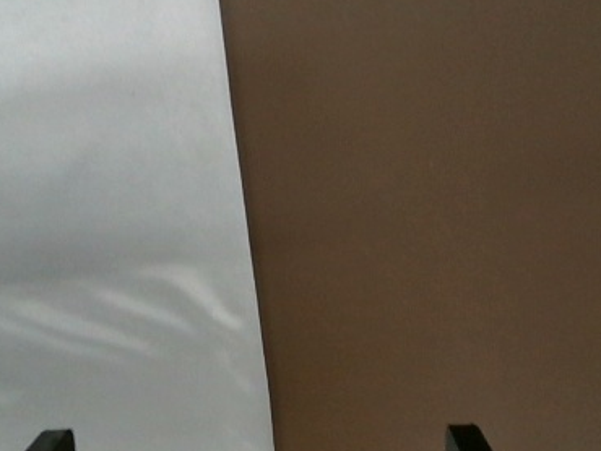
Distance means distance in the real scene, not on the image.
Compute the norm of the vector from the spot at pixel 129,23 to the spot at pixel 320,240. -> around 19.6 centimeters
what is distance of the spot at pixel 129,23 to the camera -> around 39.5 centimeters
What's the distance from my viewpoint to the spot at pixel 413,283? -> around 47.2 centimeters
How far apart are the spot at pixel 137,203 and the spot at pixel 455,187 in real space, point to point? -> around 22.4 centimeters
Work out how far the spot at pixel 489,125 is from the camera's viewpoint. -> around 43.4 centimeters
